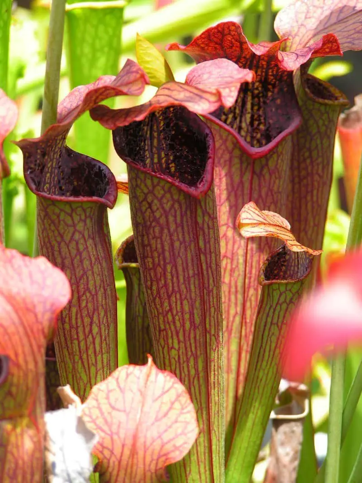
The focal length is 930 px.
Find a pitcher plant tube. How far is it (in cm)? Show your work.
Pixel: (79, 231)
Endpoints: (79, 87), (84, 398)
Span in the image = √((84 − 79)² + (398 − 87)²) = 311 px
True span ≈ 17.1 cm
Depth = focal length × true span ÷ span in the image = 930 × 17.1 ÷ 311 = 51.1 cm
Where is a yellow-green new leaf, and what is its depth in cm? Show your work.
Pixel: (152, 62)
Endpoints: (137, 34), (165, 81)
Span in the image = √((165 − 137)² + (81 − 34)²) = 55 px
True span ≈ 3.1 cm
Depth = focal length × true span ÷ span in the image = 930 × 3.1 ÷ 55 = 52.4 cm
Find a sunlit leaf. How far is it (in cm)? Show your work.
Pixel: (268, 227)
Endpoints: (239, 213), (320, 252)
Span in the image = √((320 − 239)² + (252 − 213)²) = 90 px
True span ≈ 4.8 cm
Depth = focal length × true span ÷ span in the image = 930 × 4.8 ÷ 90 = 49.6 cm
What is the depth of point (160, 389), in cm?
46.3
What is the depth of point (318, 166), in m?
0.598
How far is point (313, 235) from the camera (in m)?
0.609
